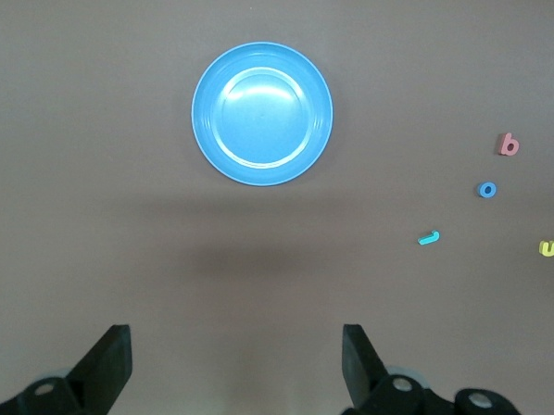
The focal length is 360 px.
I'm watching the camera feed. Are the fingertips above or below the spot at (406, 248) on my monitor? Below
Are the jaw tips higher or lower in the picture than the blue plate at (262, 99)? Lower
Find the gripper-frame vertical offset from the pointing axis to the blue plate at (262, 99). Up by 17.0cm
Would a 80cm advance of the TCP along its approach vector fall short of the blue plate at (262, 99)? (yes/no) No
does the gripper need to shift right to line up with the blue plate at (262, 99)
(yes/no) Yes
